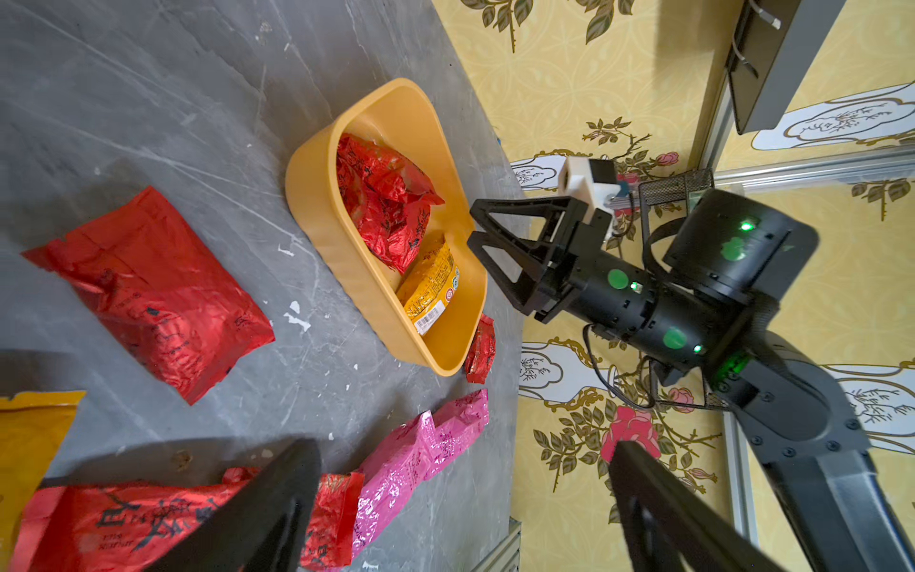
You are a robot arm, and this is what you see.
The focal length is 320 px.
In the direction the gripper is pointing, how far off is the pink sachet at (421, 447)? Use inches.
5.8 inches
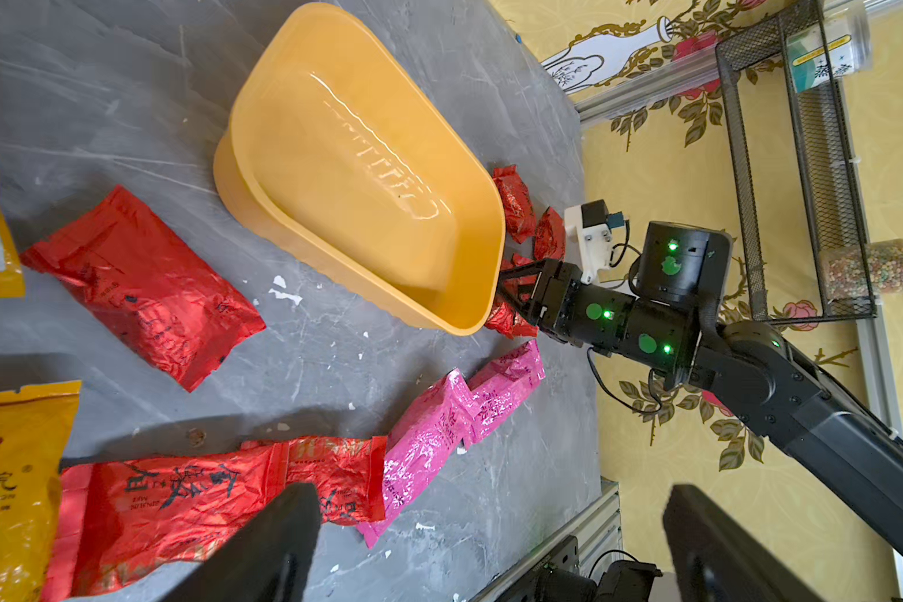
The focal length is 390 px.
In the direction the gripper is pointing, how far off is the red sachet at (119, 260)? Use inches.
4.5 inches
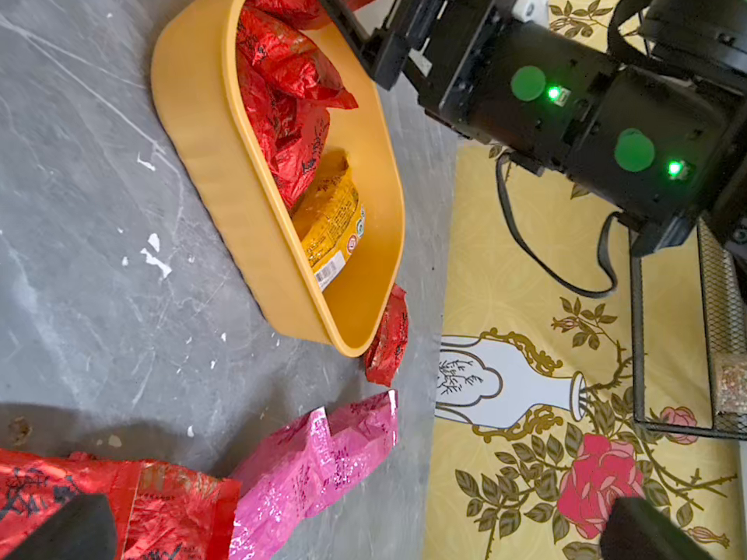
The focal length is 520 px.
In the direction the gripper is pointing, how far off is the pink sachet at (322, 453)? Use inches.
7.9 inches
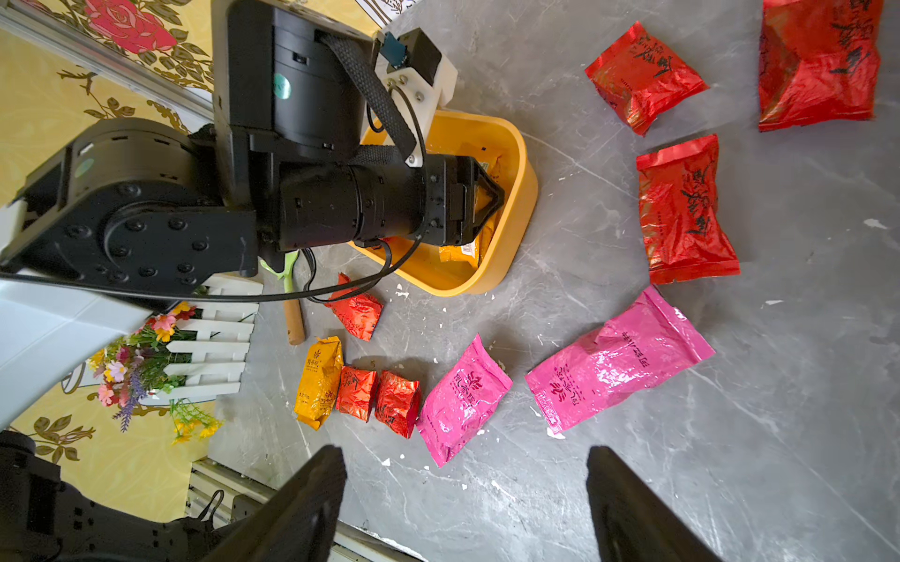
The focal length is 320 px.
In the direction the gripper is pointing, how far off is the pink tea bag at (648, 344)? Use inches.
4.6 inches
